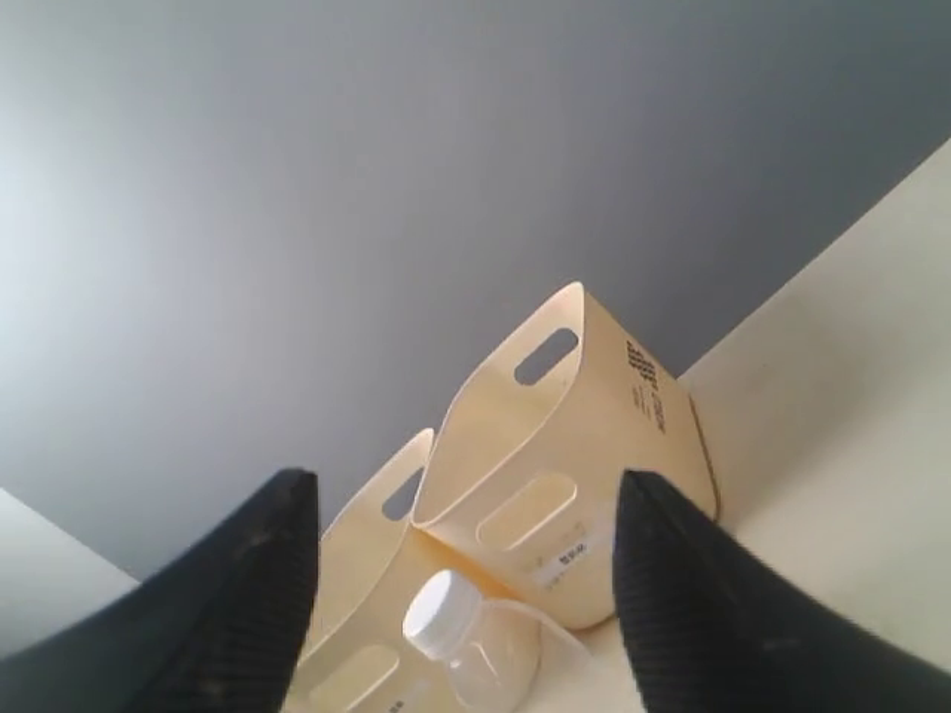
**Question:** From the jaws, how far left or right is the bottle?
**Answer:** 0.6 in right.

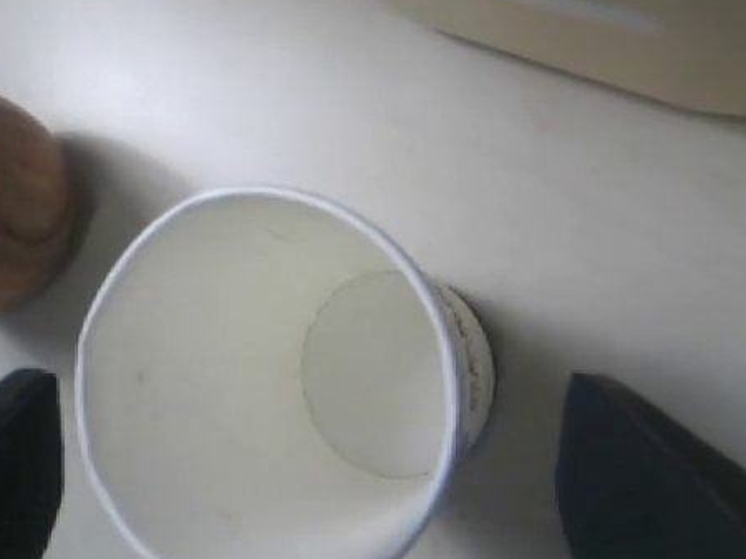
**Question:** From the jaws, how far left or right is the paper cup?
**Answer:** 0.3 in left.

